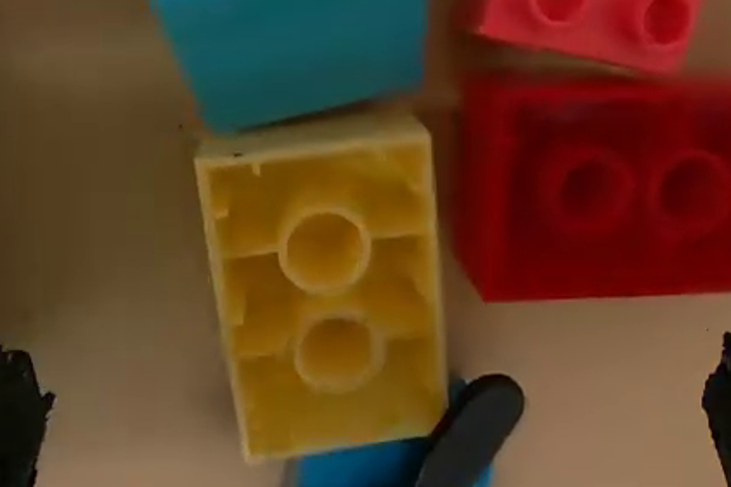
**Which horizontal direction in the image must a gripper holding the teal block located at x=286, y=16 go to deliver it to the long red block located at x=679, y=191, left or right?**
right

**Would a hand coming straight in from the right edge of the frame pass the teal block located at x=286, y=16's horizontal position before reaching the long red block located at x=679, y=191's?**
no

